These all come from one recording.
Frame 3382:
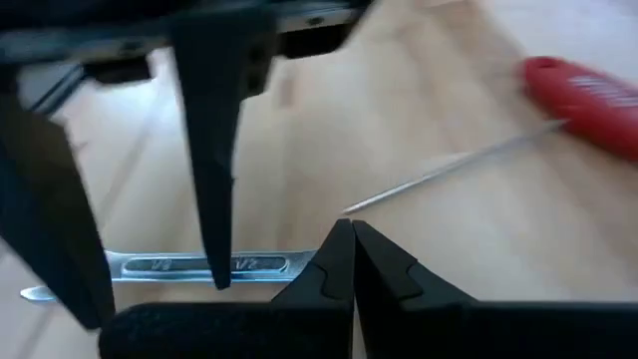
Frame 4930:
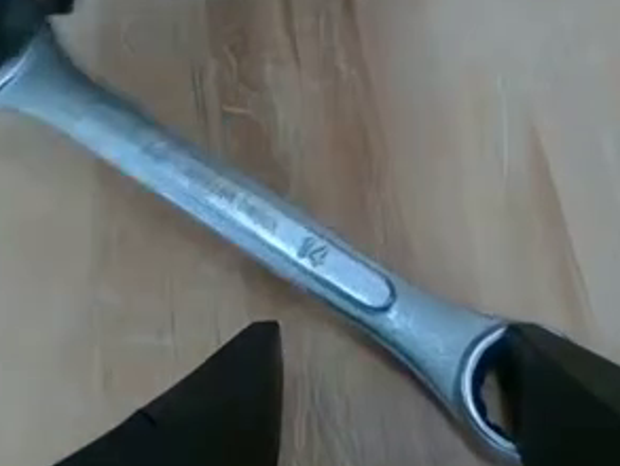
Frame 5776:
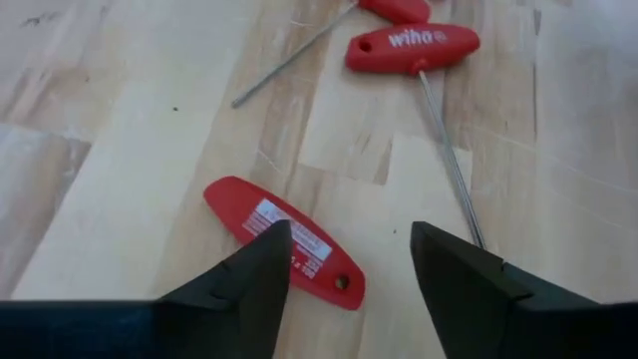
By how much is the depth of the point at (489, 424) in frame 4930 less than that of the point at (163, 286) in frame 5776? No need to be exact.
0.03 m
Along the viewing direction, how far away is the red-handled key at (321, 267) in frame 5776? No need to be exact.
0.13 m
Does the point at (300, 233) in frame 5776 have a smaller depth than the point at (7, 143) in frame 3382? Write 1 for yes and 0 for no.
0
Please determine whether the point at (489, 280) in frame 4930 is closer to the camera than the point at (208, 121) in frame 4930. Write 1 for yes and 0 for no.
1
